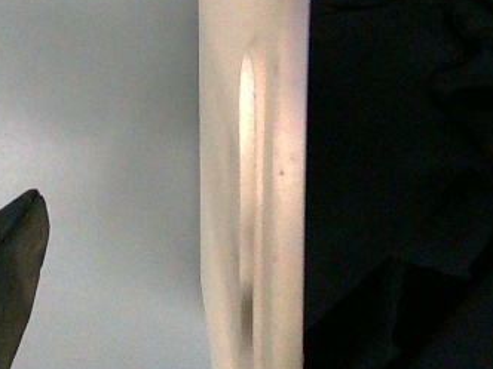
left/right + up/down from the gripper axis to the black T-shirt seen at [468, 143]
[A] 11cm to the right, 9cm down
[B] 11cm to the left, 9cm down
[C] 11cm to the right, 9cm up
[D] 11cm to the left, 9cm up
[A]
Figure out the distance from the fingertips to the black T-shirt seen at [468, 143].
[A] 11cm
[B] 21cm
[B]
